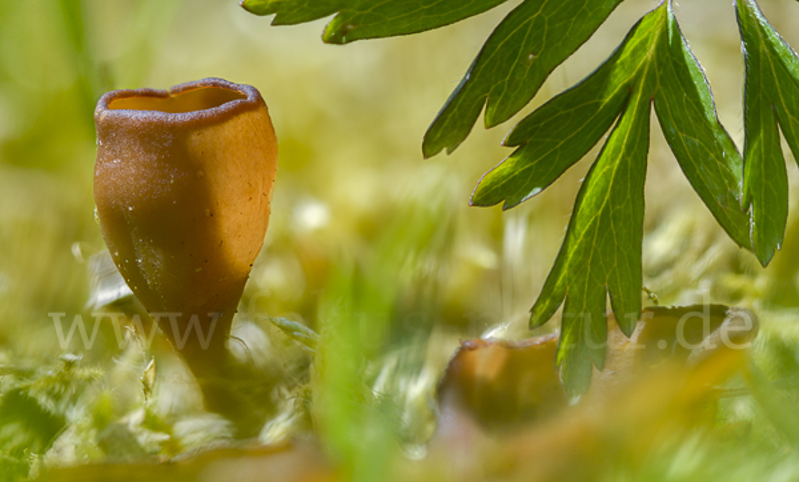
From the lens, the cup fungus cap near x=185, y=201 is about 3.6 inches away.
Depth comparison of the serrated leaf near x=701, y=137 and the spot at x=450, y=294: the farther is the spot at x=450, y=294.
Between the spot at x=553, y=219 and the fungus rim near x=180, y=116, the nearer to the camera turns out to be the fungus rim near x=180, y=116.
In this image, the depth of the spot at x=372, y=239 is roughly 5.2 inches.
Relative to the camera, the spot at x=159, y=306 sits at a depth of 3.9 inches.
